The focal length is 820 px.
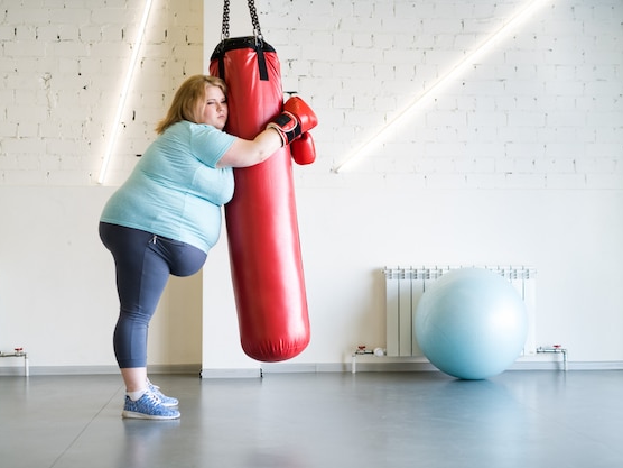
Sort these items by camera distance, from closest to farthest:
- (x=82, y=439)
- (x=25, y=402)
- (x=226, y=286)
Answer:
(x=82, y=439) < (x=25, y=402) < (x=226, y=286)

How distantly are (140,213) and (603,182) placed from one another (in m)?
3.61

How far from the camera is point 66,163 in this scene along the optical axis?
539cm

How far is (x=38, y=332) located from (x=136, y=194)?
7.81 feet

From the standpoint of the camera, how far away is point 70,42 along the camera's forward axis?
5413 mm

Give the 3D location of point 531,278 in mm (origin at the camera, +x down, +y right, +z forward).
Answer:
(300, 1472, 5461)

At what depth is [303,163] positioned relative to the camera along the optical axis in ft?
11.2

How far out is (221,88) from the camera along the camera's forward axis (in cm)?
325

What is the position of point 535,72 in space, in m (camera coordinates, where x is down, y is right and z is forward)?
(-1.11, 1.54, 5.64)

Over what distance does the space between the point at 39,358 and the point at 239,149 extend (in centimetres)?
285

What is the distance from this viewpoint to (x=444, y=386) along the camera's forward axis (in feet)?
15.3

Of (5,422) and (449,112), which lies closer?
(5,422)

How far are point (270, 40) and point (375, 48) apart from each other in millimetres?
719

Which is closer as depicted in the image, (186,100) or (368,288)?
(186,100)

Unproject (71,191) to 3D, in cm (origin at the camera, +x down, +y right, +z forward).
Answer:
(-28, -158, 535)

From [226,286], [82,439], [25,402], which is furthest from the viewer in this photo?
[226,286]

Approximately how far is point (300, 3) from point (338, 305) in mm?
2042

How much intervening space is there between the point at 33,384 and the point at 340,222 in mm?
2178

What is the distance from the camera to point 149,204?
10.7ft

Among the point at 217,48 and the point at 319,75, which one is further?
the point at 319,75

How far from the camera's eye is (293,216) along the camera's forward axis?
3.25m

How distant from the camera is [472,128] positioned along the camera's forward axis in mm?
5600

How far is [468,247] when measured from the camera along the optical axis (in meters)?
5.53
